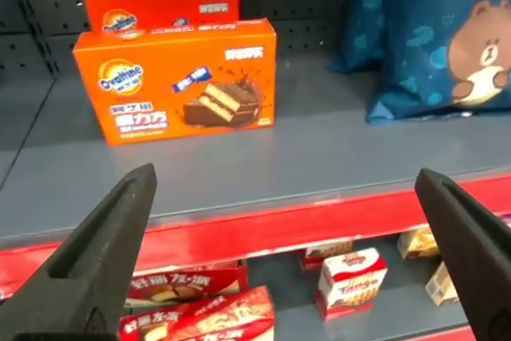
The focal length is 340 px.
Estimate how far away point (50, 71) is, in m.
0.444
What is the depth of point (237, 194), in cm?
29.7
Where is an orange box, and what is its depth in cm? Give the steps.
Position in the image: (178, 78)
Edge pixels: (86, 90), (274, 75)
Size in pixels = √((274 - 86)² + (90 - 75)²) = 189 px
Actual size ≈ 17.4 cm
Depth = focal length × actual size / size in pixels = 340 × 17.4 / 189 = 31.3 cm
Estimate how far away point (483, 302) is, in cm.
8.6
